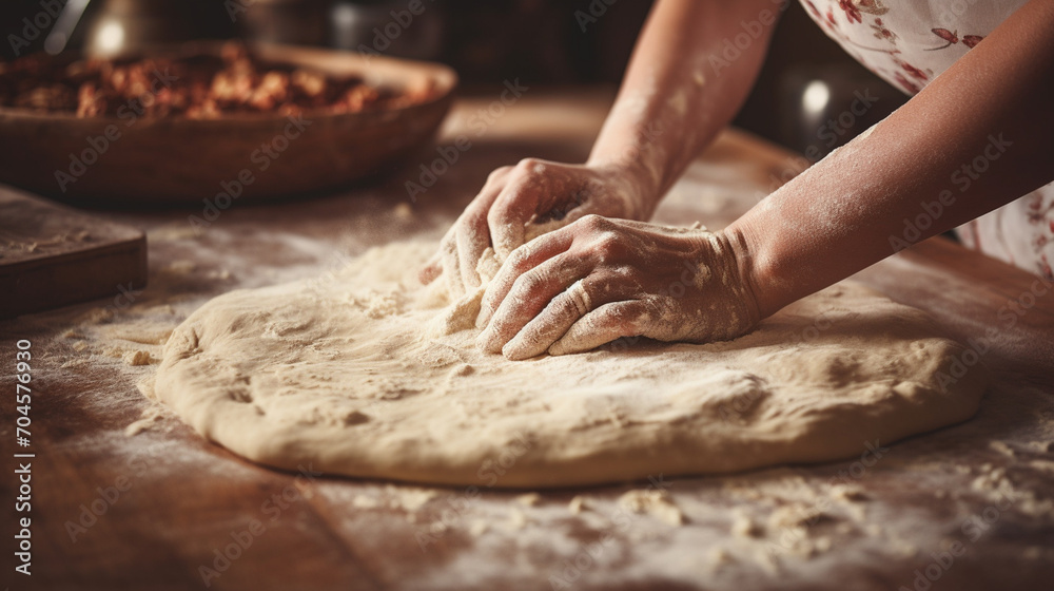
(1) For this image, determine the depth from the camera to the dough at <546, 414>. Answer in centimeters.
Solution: Approx. 54.0 cm.
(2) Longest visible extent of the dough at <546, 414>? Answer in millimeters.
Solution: Approx. 450 mm.
